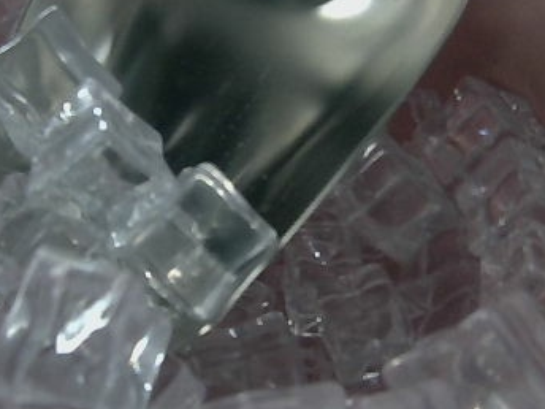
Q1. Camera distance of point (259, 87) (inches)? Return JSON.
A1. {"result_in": 7.2}

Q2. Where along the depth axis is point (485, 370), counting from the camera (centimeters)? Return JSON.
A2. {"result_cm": 13.0}

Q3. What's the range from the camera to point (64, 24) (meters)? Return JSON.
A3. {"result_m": 0.154}

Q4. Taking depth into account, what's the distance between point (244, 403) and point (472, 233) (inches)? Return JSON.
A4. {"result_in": 3.6}

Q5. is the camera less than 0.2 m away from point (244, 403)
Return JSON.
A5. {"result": true}

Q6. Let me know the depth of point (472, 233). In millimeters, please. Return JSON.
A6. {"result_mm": 184}

